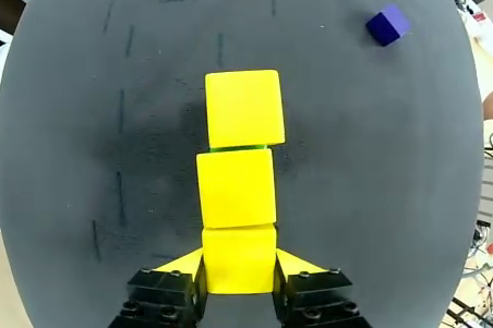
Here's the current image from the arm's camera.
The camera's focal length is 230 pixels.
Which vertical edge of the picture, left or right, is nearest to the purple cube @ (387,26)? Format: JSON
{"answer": "right"}
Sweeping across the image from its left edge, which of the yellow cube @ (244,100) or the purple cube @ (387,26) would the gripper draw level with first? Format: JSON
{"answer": "the yellow cube"}
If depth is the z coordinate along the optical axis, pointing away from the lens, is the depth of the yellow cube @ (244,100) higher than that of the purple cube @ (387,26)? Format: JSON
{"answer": "no"}
